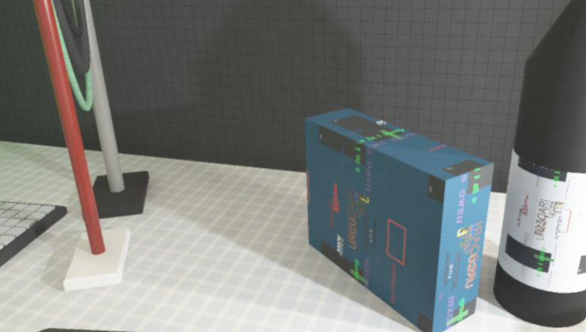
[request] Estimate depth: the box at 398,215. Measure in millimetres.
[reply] The depth is 455 millimetres.
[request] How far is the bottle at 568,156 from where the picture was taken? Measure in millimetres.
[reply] Around 402 millimetres.
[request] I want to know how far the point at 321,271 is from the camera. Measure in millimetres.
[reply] The point at 321,271 sits about 561 millimetres away.
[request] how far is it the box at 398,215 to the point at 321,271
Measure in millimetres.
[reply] Around 142 millimetres, point to point.
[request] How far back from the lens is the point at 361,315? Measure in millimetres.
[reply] I'd estimate 493 millimetres.
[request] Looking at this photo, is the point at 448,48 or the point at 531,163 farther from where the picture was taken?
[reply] Farther: the point at 448,48
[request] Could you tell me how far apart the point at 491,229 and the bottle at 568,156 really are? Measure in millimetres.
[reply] 240 millimetres or so.
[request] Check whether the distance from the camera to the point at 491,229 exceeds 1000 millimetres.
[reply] No
